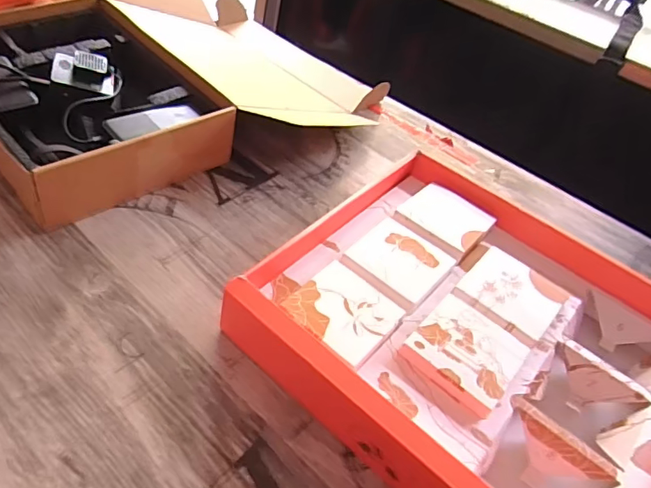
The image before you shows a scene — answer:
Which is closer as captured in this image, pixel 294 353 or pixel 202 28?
pixel 294 353

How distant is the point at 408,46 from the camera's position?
1.939m

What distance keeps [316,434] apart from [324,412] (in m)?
0.022

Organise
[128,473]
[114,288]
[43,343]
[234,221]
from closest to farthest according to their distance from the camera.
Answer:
[128,473] < [43,343] < [114,288] < [234,221]

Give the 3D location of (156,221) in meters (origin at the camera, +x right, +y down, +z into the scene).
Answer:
(-0.199, -0.026, 0.565)

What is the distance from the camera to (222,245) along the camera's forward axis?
559 mm

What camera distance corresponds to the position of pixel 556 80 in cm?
150.6

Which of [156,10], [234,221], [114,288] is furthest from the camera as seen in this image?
[156,10]

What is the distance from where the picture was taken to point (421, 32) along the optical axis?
1.887m

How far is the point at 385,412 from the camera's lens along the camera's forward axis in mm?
394

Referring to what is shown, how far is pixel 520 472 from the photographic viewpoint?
457mm

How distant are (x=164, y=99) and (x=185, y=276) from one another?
255mm

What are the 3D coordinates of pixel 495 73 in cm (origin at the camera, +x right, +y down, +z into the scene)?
(51.7, -53.5, 168.6)

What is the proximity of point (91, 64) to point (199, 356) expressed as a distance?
428mm

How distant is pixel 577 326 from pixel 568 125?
3.582 ft

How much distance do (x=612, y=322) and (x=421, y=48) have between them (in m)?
1.547

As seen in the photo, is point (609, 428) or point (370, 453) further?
point (609, 428)

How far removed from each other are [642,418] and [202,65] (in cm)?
80.1

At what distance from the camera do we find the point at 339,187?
0.684 m

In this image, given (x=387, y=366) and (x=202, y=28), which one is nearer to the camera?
(x=387, y=366)

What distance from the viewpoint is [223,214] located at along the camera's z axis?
58.7cm

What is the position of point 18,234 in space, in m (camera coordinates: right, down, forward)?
(-0.336, -0.010, 0.502)

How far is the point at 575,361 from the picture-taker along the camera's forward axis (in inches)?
20.56
